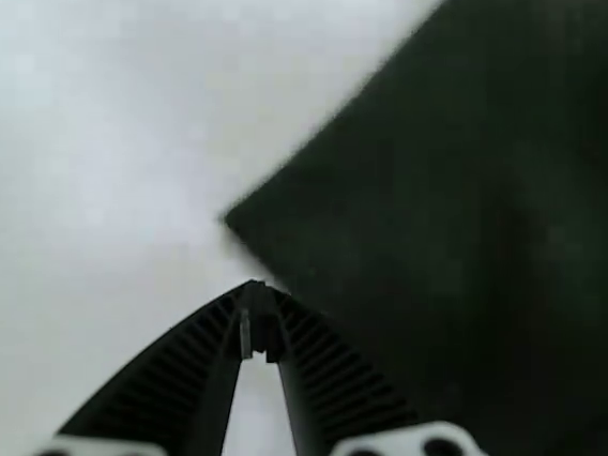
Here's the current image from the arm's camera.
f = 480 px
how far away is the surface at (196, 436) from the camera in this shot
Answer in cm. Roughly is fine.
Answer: It's about 8 cm away.
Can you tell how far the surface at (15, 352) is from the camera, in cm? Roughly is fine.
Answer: 17 cm from the camera.
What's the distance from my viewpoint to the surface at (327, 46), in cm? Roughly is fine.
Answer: 16 cm from the camera.
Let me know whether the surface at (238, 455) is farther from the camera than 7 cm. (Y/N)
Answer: Y
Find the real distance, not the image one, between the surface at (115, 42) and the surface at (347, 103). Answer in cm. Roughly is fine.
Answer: The distance is about 8 cm.
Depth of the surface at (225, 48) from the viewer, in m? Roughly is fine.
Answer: That's 0.16 m.
